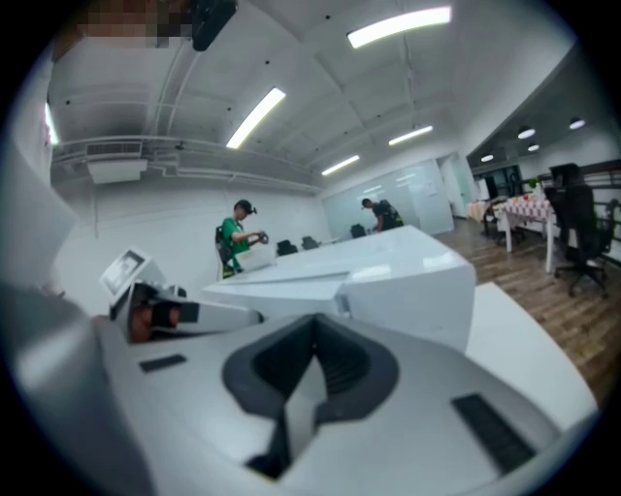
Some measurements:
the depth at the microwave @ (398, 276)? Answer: 0.10 metres
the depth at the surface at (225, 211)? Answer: 3.03 metres
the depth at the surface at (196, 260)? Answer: 2.37 metres
